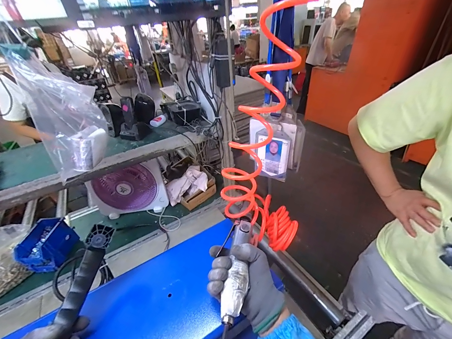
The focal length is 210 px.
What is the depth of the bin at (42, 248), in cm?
80.3
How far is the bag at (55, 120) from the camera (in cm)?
48.5
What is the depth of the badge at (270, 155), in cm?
45.4
